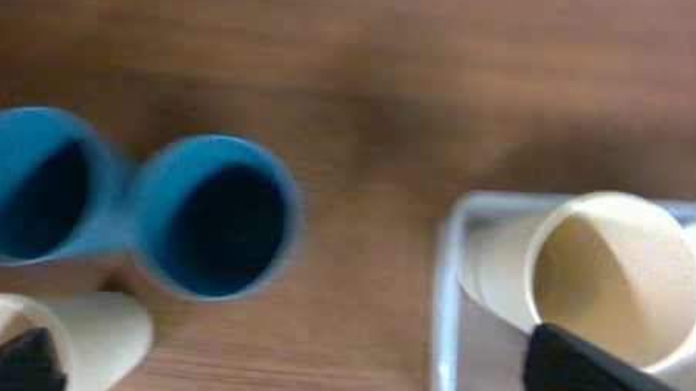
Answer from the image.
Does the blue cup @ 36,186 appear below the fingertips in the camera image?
No.
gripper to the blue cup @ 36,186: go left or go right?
Left, judging by the image.
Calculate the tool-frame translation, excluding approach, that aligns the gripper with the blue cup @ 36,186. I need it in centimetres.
Shift 18.5 cm to the left and 9.2 cm down.
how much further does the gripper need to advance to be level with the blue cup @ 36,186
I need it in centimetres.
Still 24.5 cm.
